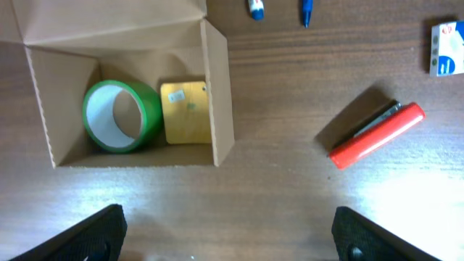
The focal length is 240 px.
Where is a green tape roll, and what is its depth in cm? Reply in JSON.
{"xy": [106, 134], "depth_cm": 31.9}
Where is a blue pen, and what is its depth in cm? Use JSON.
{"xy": [308, 10], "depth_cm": 26.5}
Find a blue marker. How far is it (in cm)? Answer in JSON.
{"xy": [257, 13], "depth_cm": 27.2}
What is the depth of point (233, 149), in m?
0.325
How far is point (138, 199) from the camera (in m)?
0.370
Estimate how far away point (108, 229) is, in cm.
8.2
